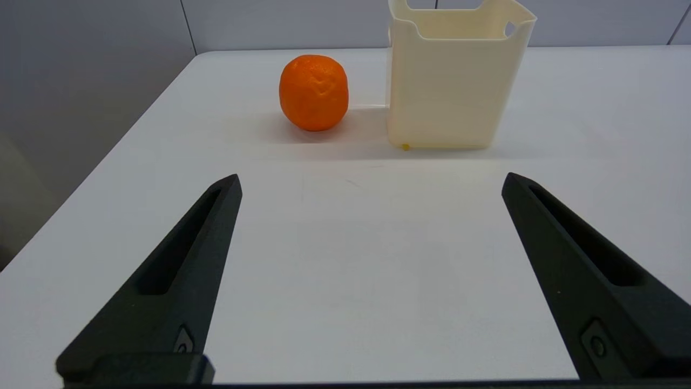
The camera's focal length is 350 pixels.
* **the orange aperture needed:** 0.071 m
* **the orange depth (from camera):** 0.340 m
